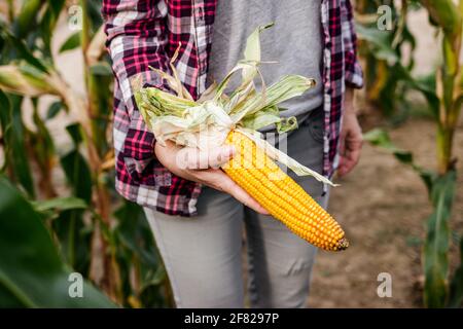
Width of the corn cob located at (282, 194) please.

0.05 meters

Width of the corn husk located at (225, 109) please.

0.18 meters

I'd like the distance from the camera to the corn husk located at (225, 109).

1.18 meters

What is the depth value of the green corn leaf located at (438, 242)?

1.81 meters

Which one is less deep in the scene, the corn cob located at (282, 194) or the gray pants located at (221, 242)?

The corn cob

